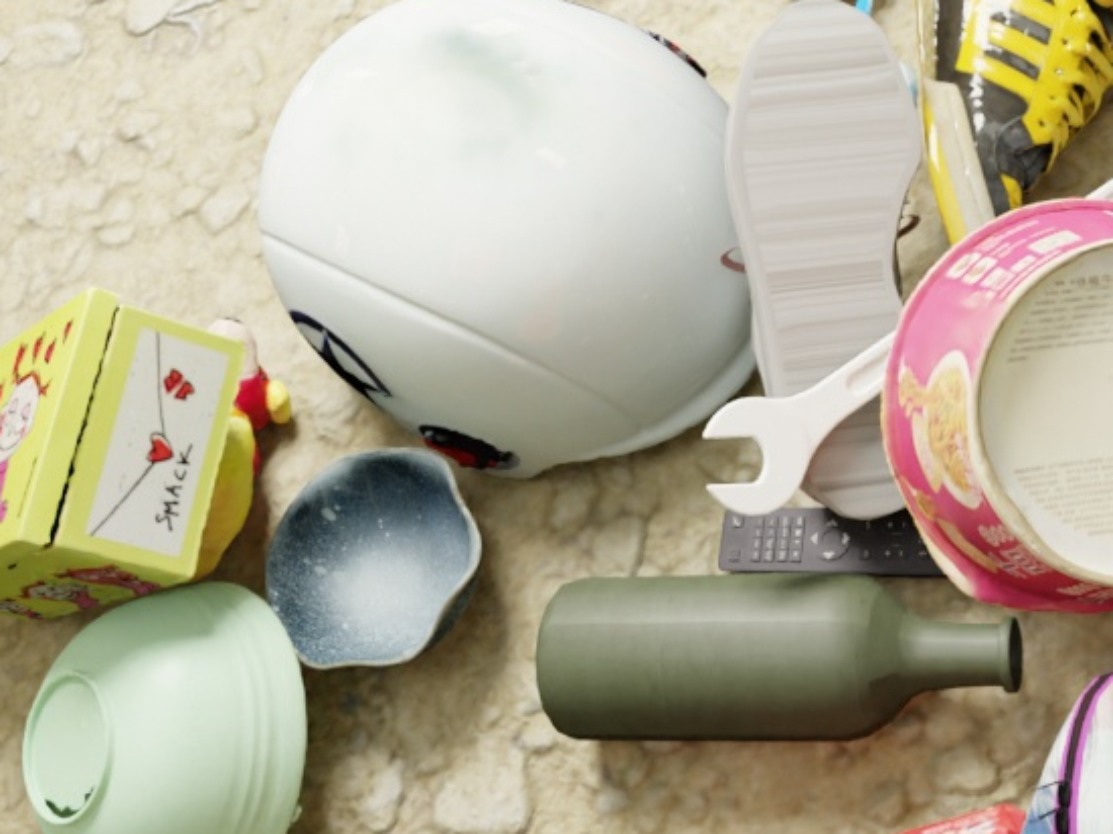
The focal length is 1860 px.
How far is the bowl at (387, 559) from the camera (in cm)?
88.6
